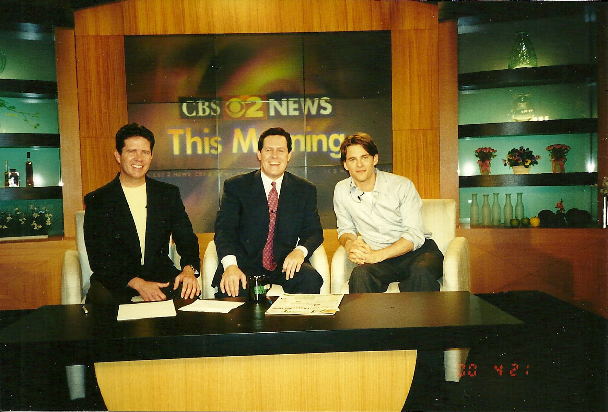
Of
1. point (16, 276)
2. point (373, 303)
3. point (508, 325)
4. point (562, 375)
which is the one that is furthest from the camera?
point (16, 276)

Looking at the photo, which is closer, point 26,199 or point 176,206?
point 176,206

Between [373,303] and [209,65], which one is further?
[209,65]

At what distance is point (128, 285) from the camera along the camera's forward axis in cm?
233

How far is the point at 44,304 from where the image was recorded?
3.46 meters

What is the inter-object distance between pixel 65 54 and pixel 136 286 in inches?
89.3

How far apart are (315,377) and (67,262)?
150 centimetres

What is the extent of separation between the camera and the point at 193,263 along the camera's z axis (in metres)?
2.47

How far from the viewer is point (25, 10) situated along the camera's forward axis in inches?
139

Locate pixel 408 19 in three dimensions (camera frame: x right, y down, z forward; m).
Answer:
(0.84, -1.50, 3.60)

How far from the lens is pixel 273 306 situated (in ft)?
5.64

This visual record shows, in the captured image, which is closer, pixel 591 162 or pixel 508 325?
pixel 508 325

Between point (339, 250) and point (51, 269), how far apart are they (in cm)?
230

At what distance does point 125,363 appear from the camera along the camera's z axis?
1.67 meters

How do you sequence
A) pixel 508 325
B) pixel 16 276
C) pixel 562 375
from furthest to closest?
pixel 16 276 > pixel 562 375 > pixel 508 325

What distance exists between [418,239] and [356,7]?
6.76 ft

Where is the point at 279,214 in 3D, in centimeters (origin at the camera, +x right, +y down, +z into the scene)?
(-14, 5, 256)

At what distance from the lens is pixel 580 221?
3537 mm

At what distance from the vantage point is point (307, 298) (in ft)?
6.01

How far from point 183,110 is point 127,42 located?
26.6 inches

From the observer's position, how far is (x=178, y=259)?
2723mm

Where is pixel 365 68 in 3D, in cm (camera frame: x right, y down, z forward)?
(51, -113, 368)

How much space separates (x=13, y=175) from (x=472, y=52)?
158 inches
